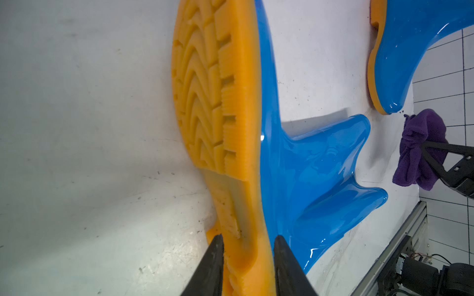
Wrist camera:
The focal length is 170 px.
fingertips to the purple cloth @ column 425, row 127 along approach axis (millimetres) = 207
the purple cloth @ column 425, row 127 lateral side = right
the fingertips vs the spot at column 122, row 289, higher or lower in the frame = higher
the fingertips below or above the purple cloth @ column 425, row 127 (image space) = below
